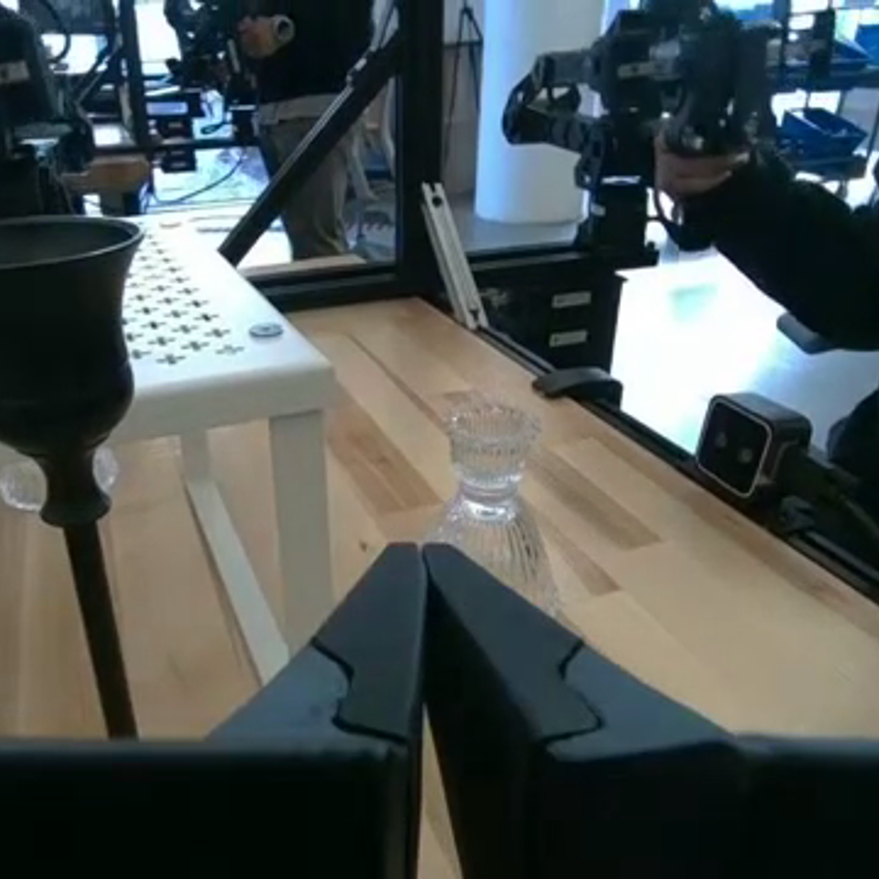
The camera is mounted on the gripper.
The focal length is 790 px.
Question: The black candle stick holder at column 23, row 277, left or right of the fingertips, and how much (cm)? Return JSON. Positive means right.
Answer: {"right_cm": -5.5}

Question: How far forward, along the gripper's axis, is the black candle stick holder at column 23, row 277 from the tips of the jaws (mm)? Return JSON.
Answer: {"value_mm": 12}

